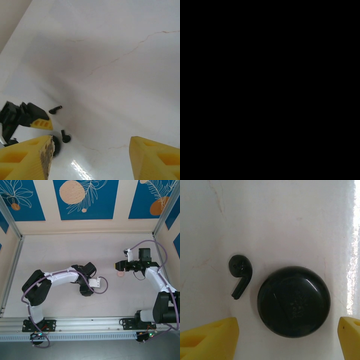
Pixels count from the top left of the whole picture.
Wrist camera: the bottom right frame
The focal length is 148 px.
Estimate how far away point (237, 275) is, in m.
0.10
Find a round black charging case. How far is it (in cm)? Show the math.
Pixel: (293, 300)
Edges: (261, 320), (325, 284)
Size in the image = √((325 - 261)² + (320 - 284)²) = 73 px
Actual size ≈ 4.8 cm
Distance from the camera = focal length · actual size / size in the image = 148 · 4.8 / 73 = 9.7 cm
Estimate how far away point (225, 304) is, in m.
0.11
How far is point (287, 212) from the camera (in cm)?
10.0
